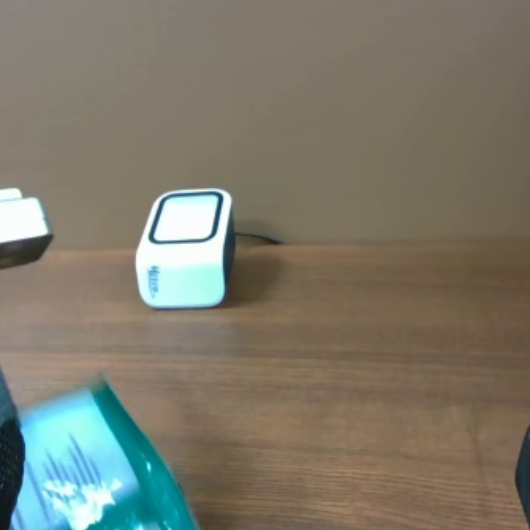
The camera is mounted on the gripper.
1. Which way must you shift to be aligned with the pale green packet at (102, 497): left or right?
Left.
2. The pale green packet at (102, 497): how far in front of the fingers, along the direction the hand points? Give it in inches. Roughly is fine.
Approx. 4 inches.
